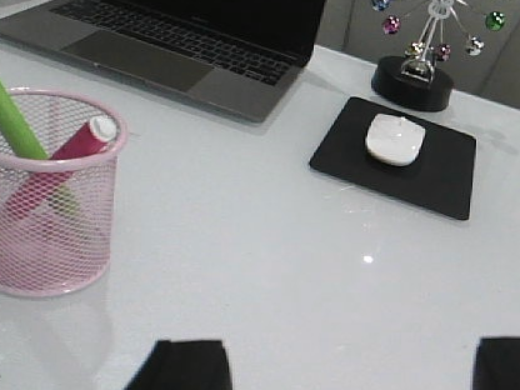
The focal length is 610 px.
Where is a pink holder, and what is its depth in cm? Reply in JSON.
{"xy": [48, 251], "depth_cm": 35.9}
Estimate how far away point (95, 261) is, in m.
0.39
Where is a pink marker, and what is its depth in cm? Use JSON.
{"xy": [98, 131], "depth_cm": 32.9}
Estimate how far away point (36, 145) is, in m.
0.37
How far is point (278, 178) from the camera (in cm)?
56.2
